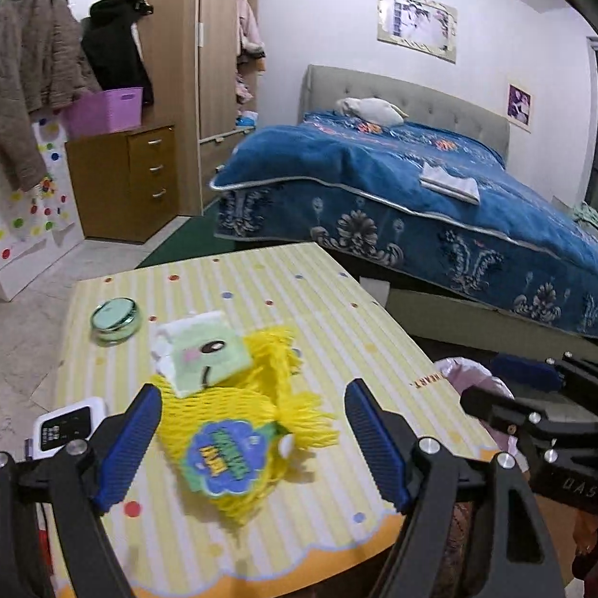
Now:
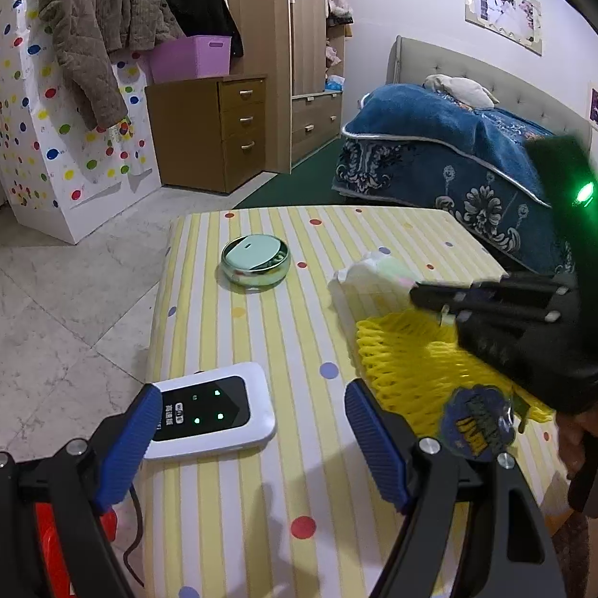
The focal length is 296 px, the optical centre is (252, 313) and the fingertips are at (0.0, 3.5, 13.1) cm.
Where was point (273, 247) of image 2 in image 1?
[126, 308]
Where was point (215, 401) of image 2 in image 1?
[76, 423]
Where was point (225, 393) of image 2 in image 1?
[81, 418]
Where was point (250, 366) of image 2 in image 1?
[95, 399]
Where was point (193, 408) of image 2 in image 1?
[64, 429]
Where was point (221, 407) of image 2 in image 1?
[79, 426]
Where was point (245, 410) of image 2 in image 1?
[89, 428]
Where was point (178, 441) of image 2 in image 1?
[55, 450]
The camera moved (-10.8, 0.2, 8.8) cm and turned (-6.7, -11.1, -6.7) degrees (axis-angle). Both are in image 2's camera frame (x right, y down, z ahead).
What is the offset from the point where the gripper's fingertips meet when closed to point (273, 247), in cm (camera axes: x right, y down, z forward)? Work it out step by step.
In image 1: (126, 308)
Lens distortion: too large to triangulate
Estimated depth ≈ 28.8 cm
Right of the camera ≈ 2.1 cm
Down from the camera ≈ -6.6 cm
Offset = (right, down, depth) - fingertips = (2.1, -6.6, 28.8) - (0.0, 3.5, 13.1) = (2.1, -10.1, 15.7) cm
Between the fingers? no
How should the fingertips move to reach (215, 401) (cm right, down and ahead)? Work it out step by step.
In image 1: (76, 423)
Lens distortion: too large to triangulate
Estimated depth ≈ 18.6 cm
Right of the camera ≈ -2.4 cm
Down from the camera ≈ 5.7 cm
Offset = (right, down, depth) - fingertips = (-2.4, 5.7, 18.6) - (0.0, 3.5, 13.1) = (-2.4, 2.2, 5.5) cm
Between the fingers? no
